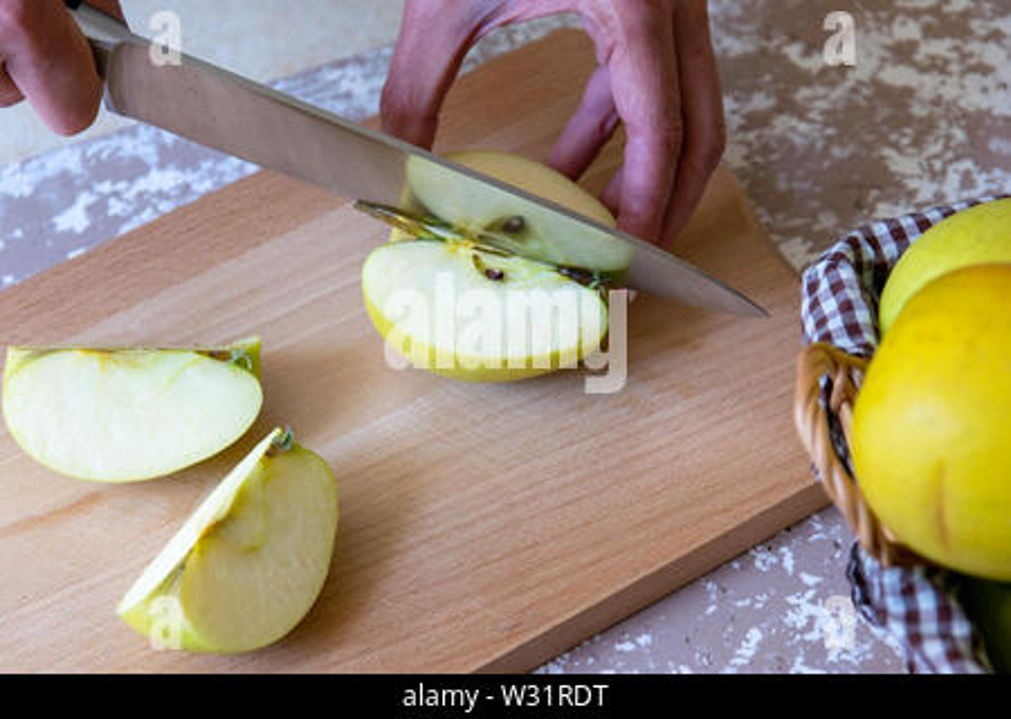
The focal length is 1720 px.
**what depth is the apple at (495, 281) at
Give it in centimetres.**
47.1cm

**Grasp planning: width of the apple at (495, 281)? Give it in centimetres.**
7.3cm

